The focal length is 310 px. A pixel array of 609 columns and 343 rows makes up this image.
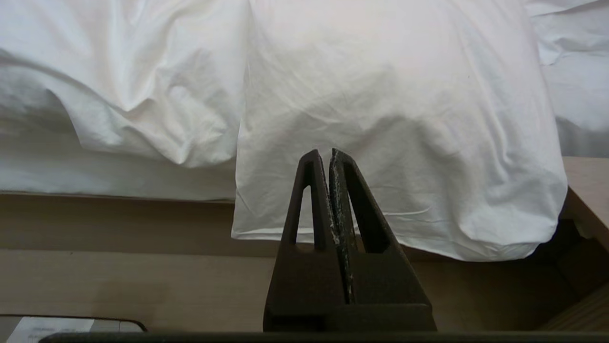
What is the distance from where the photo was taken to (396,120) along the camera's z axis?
1.024 ft

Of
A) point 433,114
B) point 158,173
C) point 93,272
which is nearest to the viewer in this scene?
point 433,114

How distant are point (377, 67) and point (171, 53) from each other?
23.6cm

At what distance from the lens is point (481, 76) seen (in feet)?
1.104

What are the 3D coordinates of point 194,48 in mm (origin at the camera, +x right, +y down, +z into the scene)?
(-131, -144, 359)

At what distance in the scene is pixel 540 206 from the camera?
0.344m

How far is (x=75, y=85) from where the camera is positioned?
0.309 metres

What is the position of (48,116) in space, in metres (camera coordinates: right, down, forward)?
(-0.287, -0.062, 0.341)

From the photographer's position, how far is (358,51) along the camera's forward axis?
30.9cm

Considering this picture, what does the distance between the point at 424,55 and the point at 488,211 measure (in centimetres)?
19.6

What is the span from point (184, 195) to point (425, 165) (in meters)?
0.390

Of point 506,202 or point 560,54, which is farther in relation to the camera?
point 560,54

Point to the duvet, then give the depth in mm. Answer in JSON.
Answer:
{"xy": [389, 118], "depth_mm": 312}

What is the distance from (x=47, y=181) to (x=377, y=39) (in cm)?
55.3

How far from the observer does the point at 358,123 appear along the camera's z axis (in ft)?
1.036

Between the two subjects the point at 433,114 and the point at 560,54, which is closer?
the point at 433,114

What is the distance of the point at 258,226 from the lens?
415 mm

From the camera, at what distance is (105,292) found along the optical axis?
2.357 feet
